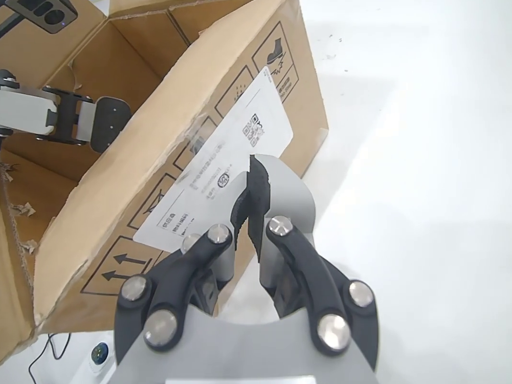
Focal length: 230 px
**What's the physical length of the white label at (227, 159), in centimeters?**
12.9 centimeters.

